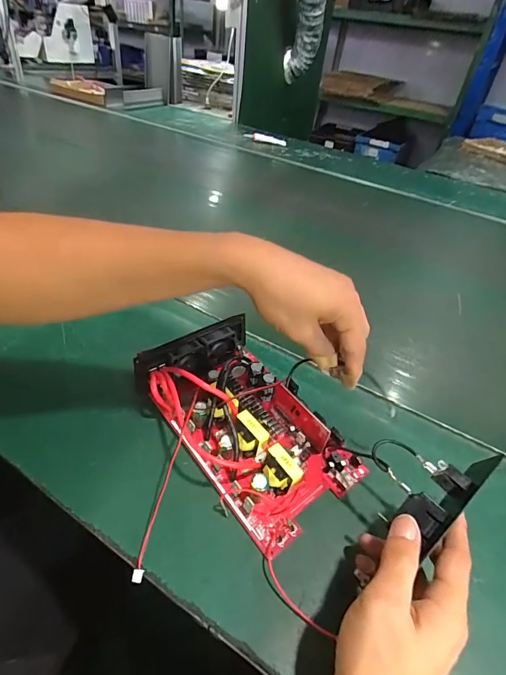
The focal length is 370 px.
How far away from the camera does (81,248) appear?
278 mm

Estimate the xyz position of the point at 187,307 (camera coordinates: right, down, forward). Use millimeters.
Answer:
(-94, -43, 536)

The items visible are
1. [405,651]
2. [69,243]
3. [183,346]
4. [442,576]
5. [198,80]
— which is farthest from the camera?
[198,80]

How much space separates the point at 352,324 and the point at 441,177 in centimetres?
123.9

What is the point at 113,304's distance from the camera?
0.987 feet

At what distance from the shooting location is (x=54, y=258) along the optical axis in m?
0.275

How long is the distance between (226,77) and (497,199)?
126.4 cm

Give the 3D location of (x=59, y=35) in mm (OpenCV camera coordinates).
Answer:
(-1089, -1699, 2098)

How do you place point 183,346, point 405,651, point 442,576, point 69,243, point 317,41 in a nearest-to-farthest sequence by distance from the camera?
1. point 405,651
2. point 442,576
3. point 69,243
4. point 183,346
5. point 317,41

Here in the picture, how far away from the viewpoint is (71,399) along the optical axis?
1.316 feet

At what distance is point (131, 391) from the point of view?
1.343 feet

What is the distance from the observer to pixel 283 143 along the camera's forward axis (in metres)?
1.304

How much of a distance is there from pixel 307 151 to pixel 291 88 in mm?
625

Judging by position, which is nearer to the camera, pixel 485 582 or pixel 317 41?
pixel 485 582

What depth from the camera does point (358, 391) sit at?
0.444 meters

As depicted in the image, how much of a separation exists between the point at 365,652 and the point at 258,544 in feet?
0.379

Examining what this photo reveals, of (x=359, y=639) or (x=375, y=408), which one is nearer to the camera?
(x=359, y=639)

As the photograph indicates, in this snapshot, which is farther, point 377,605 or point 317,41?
point 317,41

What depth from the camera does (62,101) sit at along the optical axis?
1584 millimetres

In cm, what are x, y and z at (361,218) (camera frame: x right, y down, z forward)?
(30.7, -33.7, 106.0)

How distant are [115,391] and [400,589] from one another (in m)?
0.318

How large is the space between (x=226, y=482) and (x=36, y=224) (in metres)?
0.261

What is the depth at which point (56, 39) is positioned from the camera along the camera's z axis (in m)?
2.121
